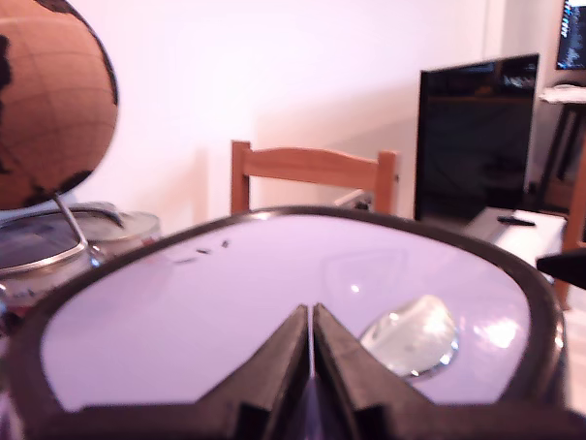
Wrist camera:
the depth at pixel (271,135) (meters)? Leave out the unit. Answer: 1.060
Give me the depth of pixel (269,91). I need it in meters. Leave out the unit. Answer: 1.023
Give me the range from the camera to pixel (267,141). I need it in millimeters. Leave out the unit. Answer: 1056
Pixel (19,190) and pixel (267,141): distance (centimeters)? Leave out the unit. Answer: 66.9
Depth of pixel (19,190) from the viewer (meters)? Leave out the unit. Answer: 0.442
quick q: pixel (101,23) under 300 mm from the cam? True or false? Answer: false
